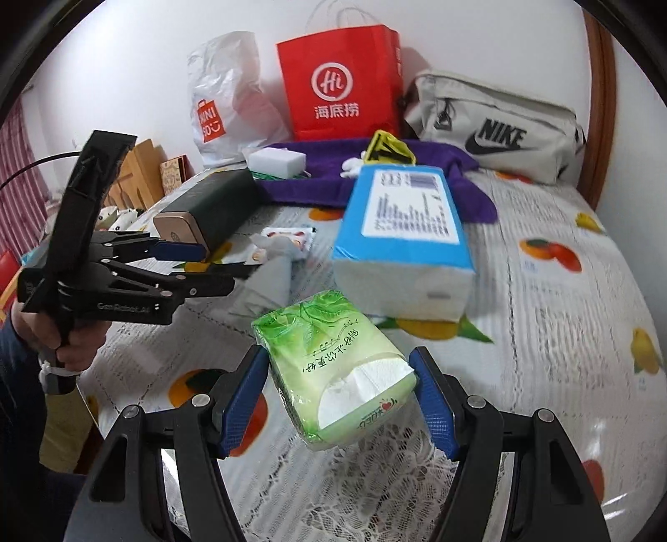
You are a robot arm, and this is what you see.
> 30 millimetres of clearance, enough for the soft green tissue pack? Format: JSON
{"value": false}
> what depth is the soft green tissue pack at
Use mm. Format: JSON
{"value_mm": 103}
